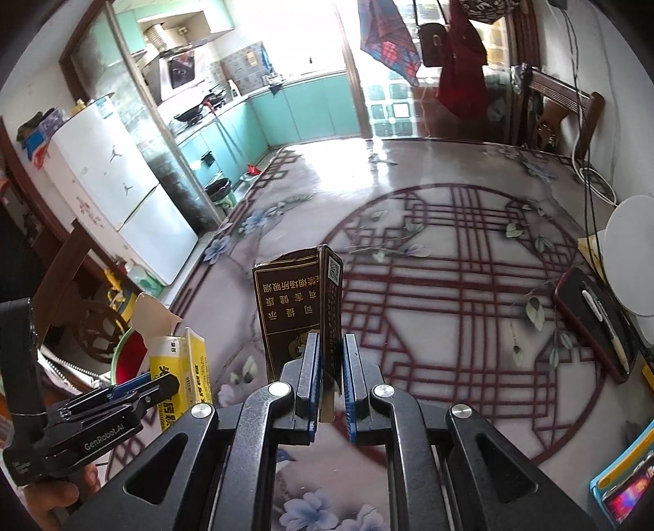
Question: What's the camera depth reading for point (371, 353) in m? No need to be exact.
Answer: In this image, the depth of point (371, 353) is roughly 0.25 m.

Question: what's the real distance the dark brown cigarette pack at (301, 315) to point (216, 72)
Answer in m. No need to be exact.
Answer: The vector from the dark brown cigarette pack at (301, 315) to point (216, 72) has a length of 3.56 m.

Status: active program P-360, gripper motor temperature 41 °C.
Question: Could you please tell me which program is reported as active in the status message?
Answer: The active program is P-360.

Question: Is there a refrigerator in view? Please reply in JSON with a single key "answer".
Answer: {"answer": "yes"}

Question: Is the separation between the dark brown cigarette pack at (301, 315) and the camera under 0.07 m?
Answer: Nope

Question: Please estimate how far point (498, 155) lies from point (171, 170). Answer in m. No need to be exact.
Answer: The vector from point (498, 155) to point (171, 170) has a length of 1.95 m.

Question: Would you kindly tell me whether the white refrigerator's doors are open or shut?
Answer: They are shut.

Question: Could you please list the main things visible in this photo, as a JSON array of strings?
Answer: ["gripper jaws", "dark brown box", "yellow box", "patterned table", "white refrigerator", "teal kitchen cabinets", "wooden chairs", "red bag", "cables"]

